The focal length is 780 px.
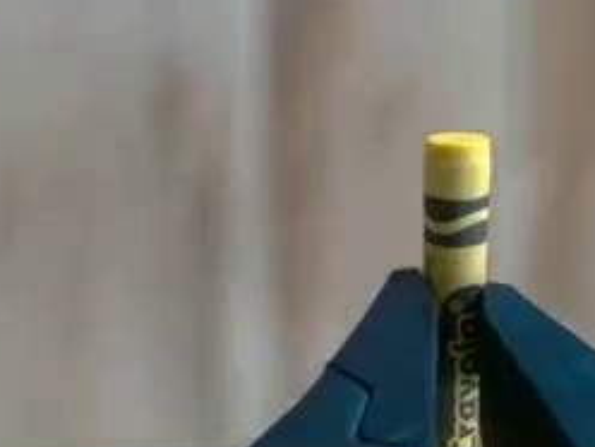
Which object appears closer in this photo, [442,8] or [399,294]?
[399,294]

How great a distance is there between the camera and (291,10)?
131 mm

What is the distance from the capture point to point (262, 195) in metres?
0.138

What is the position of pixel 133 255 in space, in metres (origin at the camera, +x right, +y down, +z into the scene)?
(-0.028, 0.005, 0.142)

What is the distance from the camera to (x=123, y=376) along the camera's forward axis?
0.480 feet

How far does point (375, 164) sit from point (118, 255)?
0.048 meters

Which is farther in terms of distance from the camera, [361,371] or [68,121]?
[68,121]

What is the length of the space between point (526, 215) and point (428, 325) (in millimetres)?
56

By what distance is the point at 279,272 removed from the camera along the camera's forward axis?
141 mm

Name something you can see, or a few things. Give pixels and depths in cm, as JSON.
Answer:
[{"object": "yellow paper-wrapped crayon", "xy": [454, 265], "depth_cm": 9.7}]

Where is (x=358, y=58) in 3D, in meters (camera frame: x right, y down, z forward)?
(0.011, -0.028, 0.132)

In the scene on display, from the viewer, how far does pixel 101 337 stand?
0.145m

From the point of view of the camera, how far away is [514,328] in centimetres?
8.7

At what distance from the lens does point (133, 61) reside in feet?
0.441

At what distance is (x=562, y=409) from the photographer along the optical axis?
2.67 inches

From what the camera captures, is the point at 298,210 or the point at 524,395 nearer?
the point at 524,395

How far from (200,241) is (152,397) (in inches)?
1.20

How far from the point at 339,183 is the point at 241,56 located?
0.028 metres
